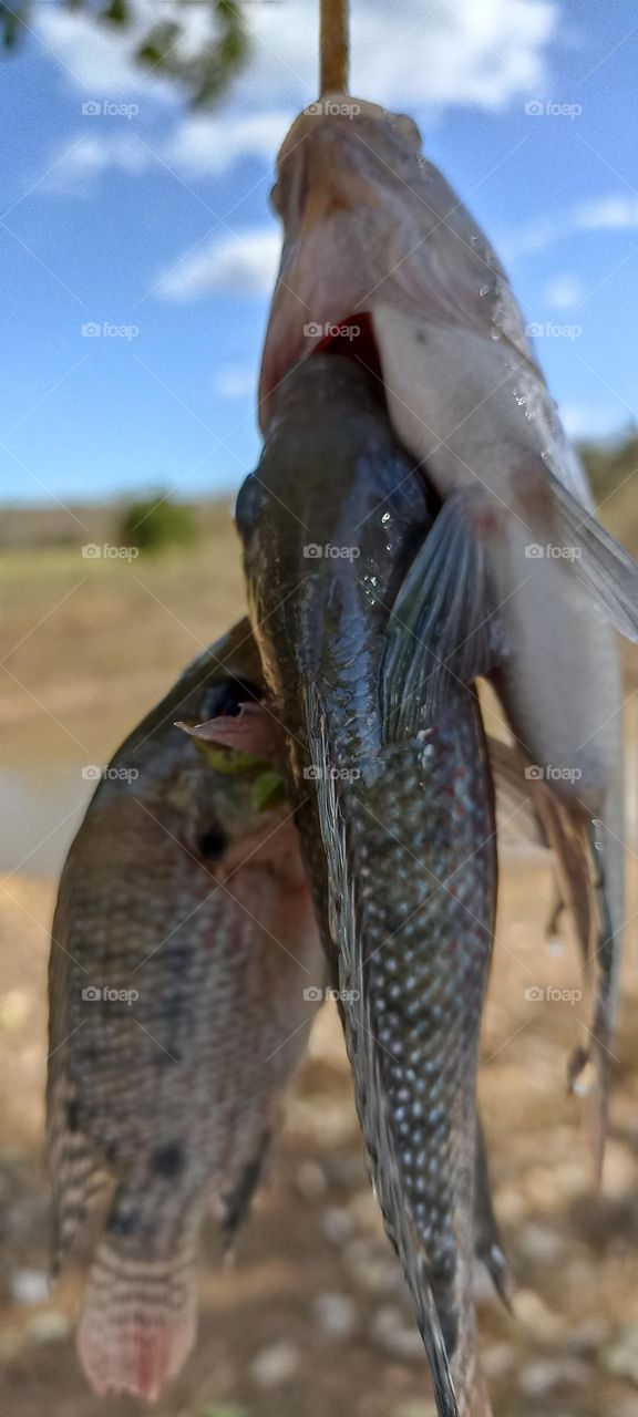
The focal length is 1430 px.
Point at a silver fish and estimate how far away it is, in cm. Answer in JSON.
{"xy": [390, 814], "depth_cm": 24.0}
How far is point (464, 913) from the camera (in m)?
0.245
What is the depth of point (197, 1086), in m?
0.297
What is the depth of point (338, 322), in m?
0.250
